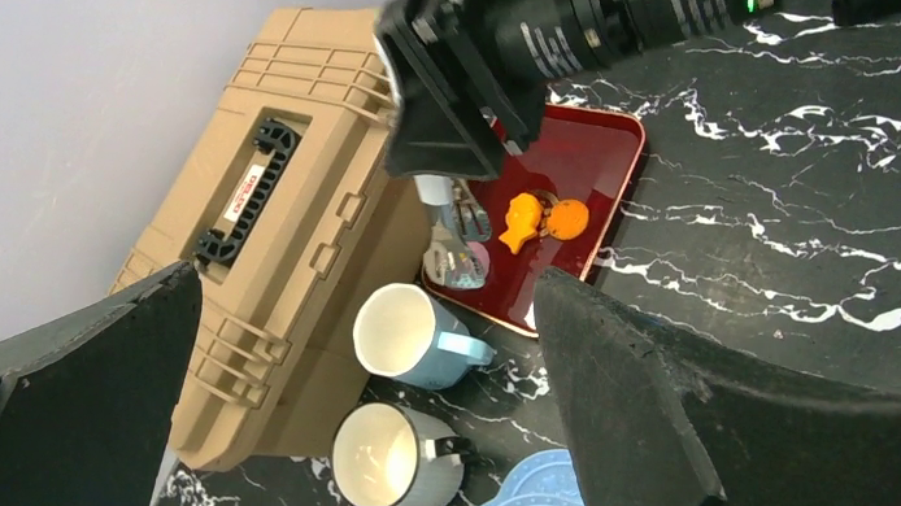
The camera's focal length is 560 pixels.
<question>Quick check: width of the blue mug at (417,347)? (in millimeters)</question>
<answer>74 millimeters</answer>
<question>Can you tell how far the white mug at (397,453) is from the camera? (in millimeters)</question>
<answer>460 millimeters</answer>
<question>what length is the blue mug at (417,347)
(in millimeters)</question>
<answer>113 millimeters</answer>
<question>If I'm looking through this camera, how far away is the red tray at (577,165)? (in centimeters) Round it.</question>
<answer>58 centimeters</answer>
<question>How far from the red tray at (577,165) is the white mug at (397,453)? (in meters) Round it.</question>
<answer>0.33 meters</answer>
